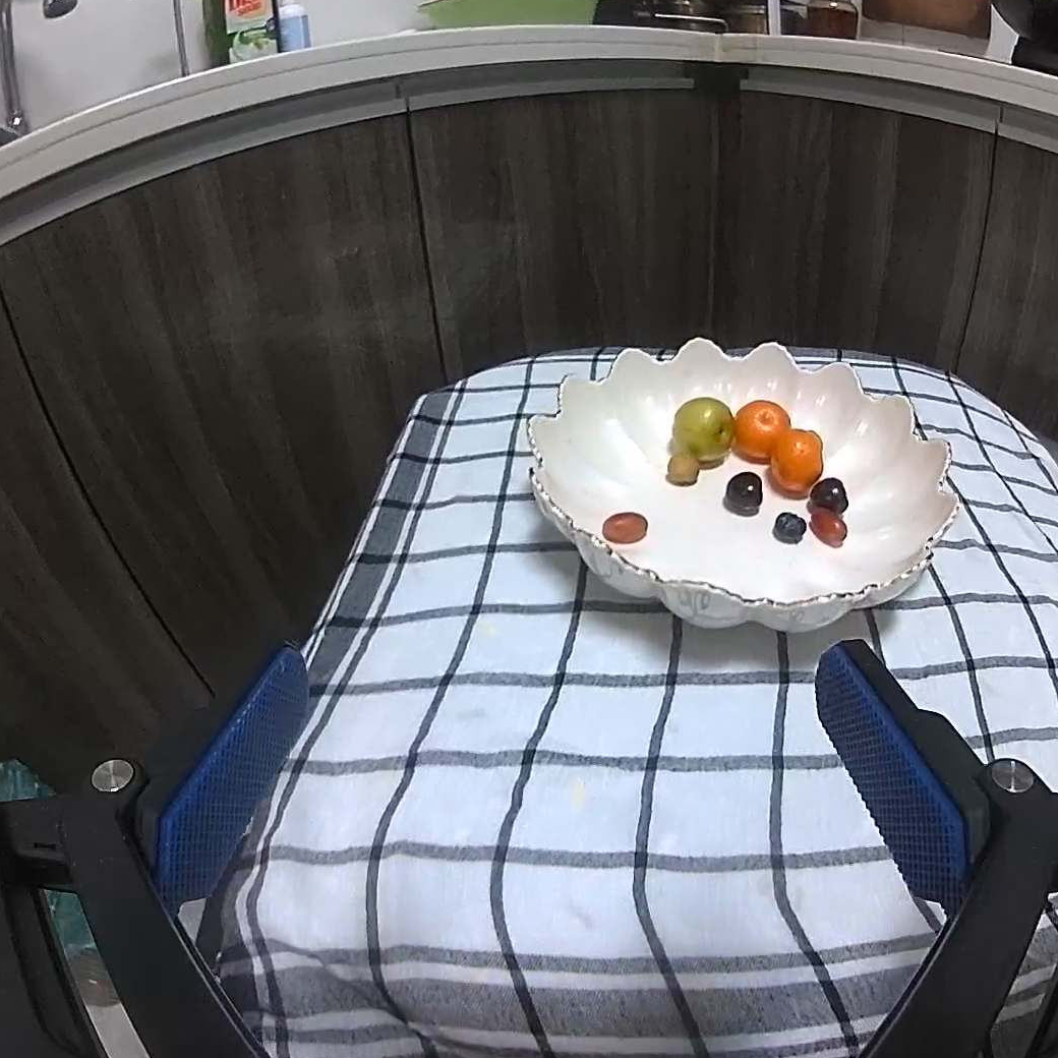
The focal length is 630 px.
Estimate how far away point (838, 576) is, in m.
0.363
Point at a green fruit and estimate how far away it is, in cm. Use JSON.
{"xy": [701, 429], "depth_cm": 44.6}
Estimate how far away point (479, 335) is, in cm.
67.2
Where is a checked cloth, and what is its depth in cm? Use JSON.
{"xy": [566, 837], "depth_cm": 25.1}
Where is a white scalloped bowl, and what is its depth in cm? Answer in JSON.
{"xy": [718, 567], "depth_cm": 38.1}
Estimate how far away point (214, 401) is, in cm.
51.1
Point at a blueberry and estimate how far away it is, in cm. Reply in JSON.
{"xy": [741, 497], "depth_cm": 41.4}
